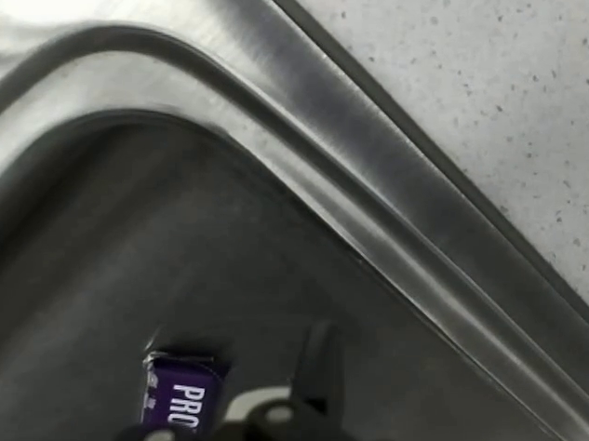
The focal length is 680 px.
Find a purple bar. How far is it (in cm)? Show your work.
Pixel: (181, 395)
Edges: (147, 387), (219, 398)
Apparent size = sqrt((219 - 147)^2 + (398 - 387)^2) = 73 px
Real size ≈ 4.1 cm
Depth = focal length * real size / apparent size = 680 * 4.1 / 73 = 38.2 cm
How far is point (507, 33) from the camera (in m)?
0.247
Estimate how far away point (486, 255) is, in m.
0.272
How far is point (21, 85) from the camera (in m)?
0.223
